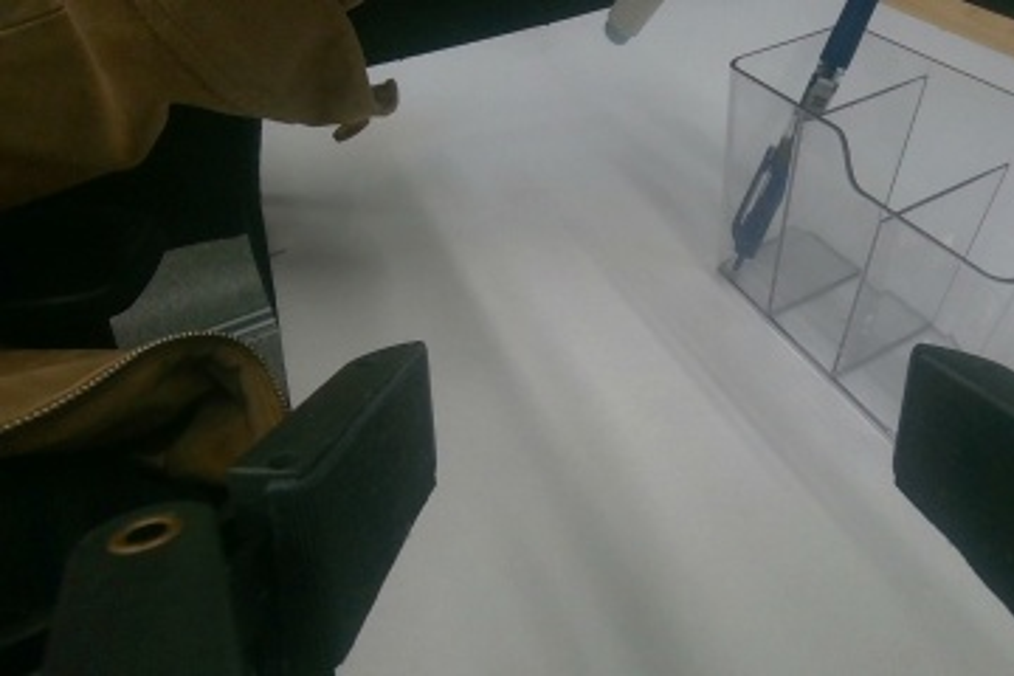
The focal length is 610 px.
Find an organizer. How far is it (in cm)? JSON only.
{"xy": [959, 204], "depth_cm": 20.7}
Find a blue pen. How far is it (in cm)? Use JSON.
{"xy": [770, 187], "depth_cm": 23.2}
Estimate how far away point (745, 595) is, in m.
0.197
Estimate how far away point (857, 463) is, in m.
0.225
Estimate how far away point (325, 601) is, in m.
0.064
